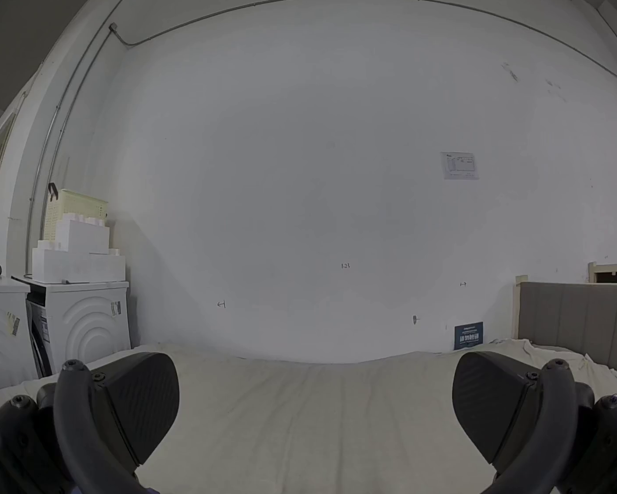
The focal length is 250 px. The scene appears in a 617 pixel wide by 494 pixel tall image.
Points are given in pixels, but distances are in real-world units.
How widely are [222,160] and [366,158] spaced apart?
2.612 ft

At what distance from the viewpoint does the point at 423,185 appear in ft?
3.849

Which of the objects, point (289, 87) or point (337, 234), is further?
point (289, 87)

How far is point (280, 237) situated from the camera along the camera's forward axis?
4.053 ft

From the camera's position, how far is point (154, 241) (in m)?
1.328

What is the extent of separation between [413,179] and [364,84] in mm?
660

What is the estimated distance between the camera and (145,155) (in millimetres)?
1393

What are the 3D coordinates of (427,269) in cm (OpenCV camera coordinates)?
(58.8, 11.6, 113.9)

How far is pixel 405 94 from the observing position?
1.221m

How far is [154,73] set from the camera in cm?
146.7

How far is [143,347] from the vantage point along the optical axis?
106.5cm

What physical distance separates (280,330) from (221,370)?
1.179ft

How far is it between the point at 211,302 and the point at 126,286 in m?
0.552

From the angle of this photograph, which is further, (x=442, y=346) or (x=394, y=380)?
(x=442, y=346)

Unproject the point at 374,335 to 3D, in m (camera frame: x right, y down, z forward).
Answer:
(0.316, 0.432, 1.140)

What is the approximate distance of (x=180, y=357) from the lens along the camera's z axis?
1.036 meters

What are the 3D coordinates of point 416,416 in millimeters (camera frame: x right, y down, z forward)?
(301, 491, 568)

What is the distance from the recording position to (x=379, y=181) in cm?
120.1

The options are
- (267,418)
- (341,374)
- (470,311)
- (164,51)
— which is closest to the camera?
(267,418)

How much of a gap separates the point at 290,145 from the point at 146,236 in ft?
3.382

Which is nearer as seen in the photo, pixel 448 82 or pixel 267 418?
pixel 267 418

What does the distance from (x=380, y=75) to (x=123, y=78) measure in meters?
2.254

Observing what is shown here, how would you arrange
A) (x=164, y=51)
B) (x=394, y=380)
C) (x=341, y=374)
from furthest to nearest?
(x=164, y=51), (x=341, y=374), (x=394, y=380)
